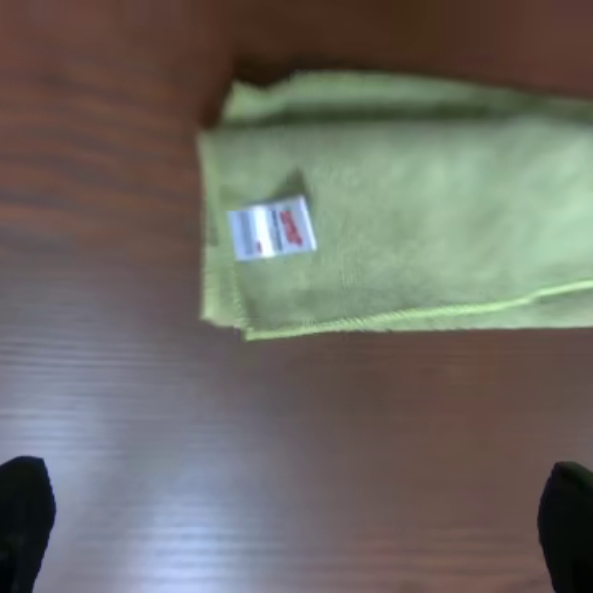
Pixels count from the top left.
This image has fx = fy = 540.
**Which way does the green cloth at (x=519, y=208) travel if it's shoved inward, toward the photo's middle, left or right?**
left

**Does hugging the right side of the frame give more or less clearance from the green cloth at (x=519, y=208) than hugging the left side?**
less

